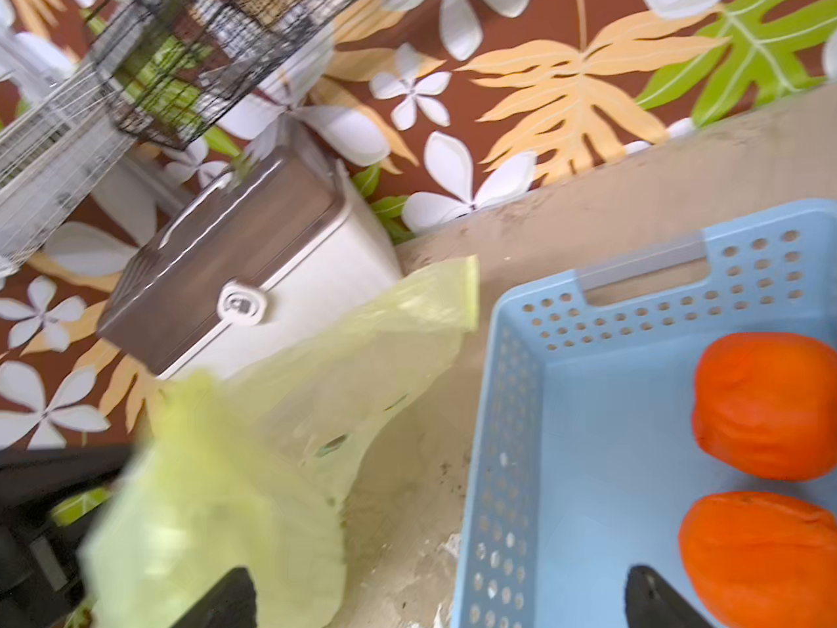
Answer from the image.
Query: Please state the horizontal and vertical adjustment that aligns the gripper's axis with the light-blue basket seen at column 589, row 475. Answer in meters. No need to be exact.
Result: Go 0.11 metres right and 0.13 metres down.
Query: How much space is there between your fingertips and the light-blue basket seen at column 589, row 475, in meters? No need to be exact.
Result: 0.25 metres from the fingertips.
